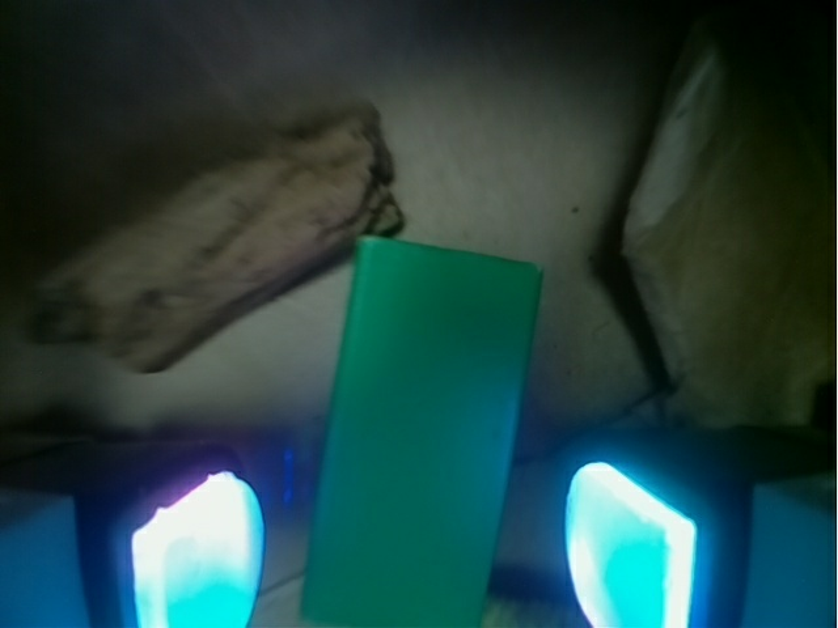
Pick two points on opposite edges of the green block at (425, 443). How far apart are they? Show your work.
True size ≈ 2.9 cm
Endpoints: (328, 426), (511, 458)
Apparent size = √((511 − 328)² + (458 − 426)²) = 186 px
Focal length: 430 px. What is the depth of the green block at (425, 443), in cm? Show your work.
Depth = focal length × true size ÷ apparent size = 430 × 2.9 ÷ 186 = 6.7 cm
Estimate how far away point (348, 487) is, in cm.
6.7
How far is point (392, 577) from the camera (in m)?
0.07
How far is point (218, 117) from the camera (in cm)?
7.0
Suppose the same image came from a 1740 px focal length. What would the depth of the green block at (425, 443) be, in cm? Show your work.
Depth = focal length × true size ÷ apparent size = 1740 × 2.9 ÷ 186 = 27.1 cm
